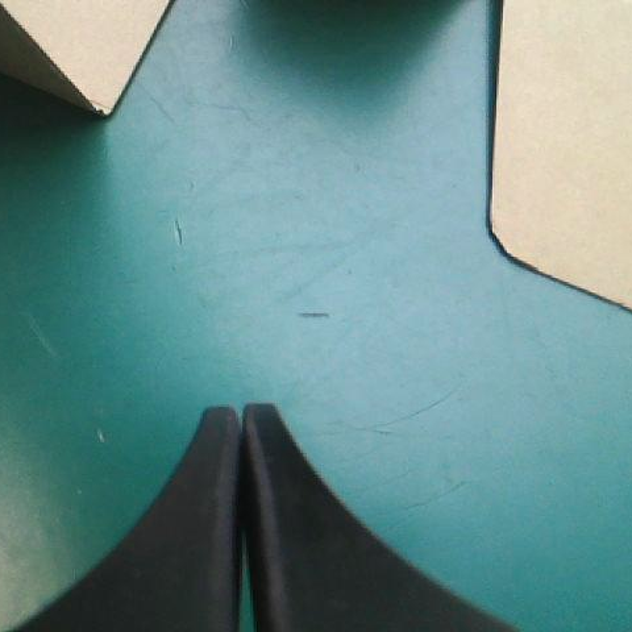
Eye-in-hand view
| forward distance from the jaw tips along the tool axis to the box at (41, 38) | 7.7 cm |
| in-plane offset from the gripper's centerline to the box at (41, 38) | left: 5.0 cm, up: 7.1 cm |
